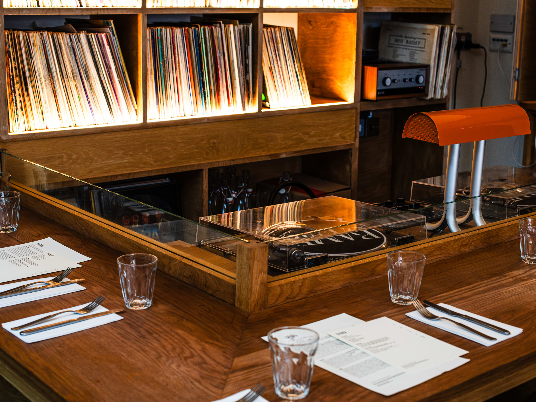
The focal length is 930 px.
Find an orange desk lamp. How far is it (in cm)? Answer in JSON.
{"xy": [459, 134], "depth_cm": 235.9}
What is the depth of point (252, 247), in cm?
188.7
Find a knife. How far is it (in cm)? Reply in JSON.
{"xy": [68, 322], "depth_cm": 186.8}
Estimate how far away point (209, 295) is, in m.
2.014
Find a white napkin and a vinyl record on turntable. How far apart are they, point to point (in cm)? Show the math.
White napkin: pixel (468, 323), depth: about 185.9 cm
Vinyl record on turntable: pixel (329, 241), depth: about 210.4 cm
Offset in the image plane: about 30.0 cm
Depth offset = 210.4 - 185.9 = 24.5 cm
Distance = sqrt(offset in the image plane^2 + depth offset^2) = sqrt(30.0^2 + 24.5^2) = 38.7 cm
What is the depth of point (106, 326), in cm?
186.4
